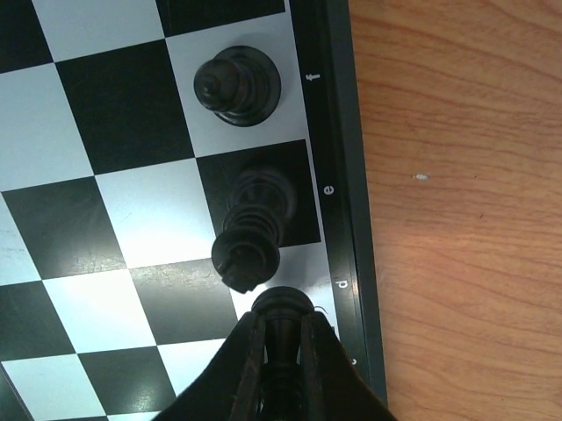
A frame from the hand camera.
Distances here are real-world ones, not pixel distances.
* **distance the spot at pixel x=505, y=203 to the spot at pixel x=533, y=114:** 2.9 centimetres
* **the spot at pixel x=126, y=144 distance from viewpoint:** 9.8 centimetres
* **the spot at pixel x=232, y=83 or the spot at pixel x=533, y=114 farther away:** the spot at pixel x=533, y=114
* **closer: the spot at pixel x=220, y=127 or the spot at pixel x=505, y=203:** the spot at pixel x=220, y=127
* **the spot at pixel x=195, y=46 z distance from camera:** 8.8 centimetres
* **camera depth of the spot at pixel x=321, y=183:** 9.9 centimetres
